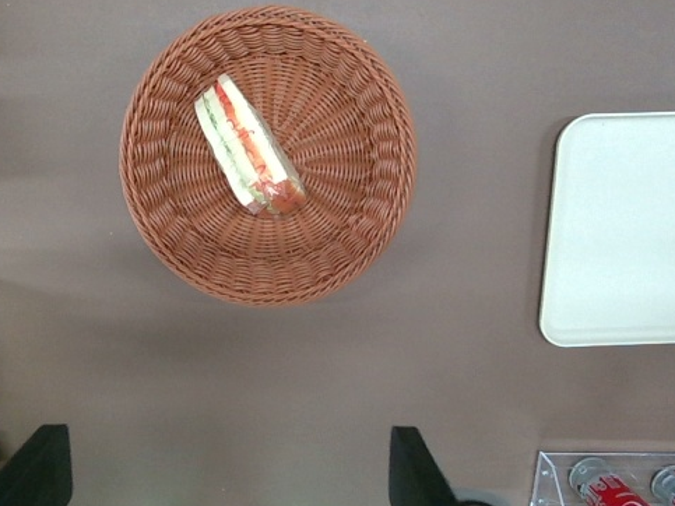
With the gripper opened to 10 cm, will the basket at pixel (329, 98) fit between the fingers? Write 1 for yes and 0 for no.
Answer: 0
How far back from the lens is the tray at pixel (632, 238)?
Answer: 61.0 cm
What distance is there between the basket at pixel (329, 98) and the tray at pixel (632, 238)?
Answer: 38.0 cm
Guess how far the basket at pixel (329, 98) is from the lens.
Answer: 55.7 cm
